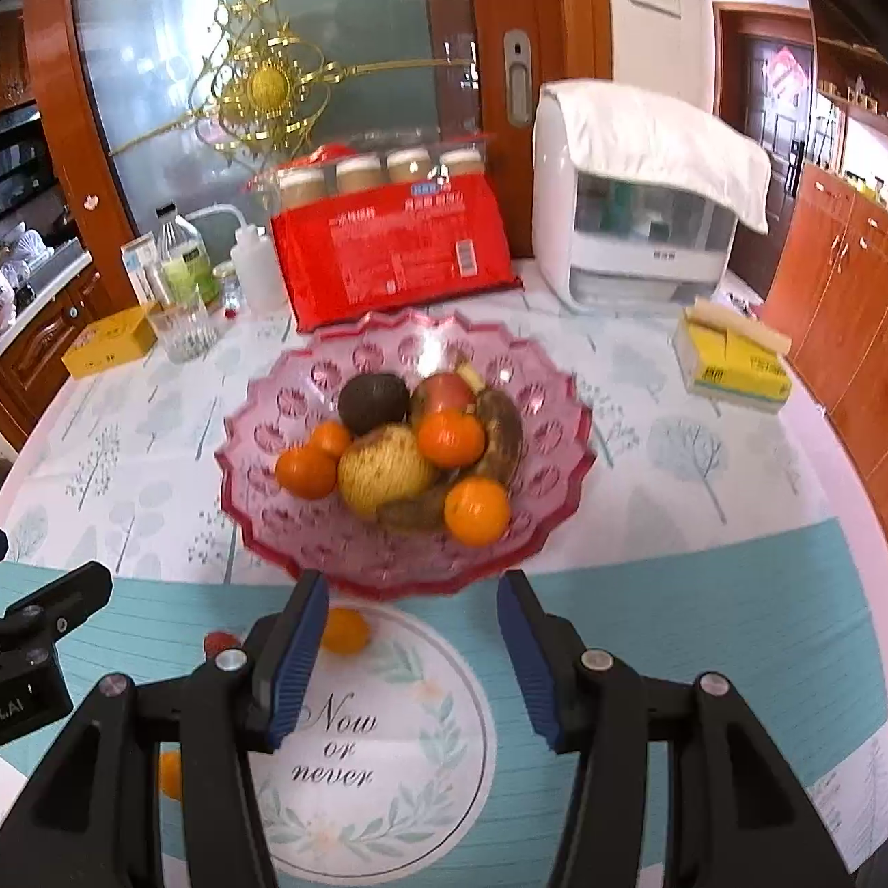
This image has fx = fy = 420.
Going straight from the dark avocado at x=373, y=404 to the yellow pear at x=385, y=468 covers 2.3 inches.
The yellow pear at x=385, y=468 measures 2.5 inches across.
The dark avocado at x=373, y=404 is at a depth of 12.2 inches.
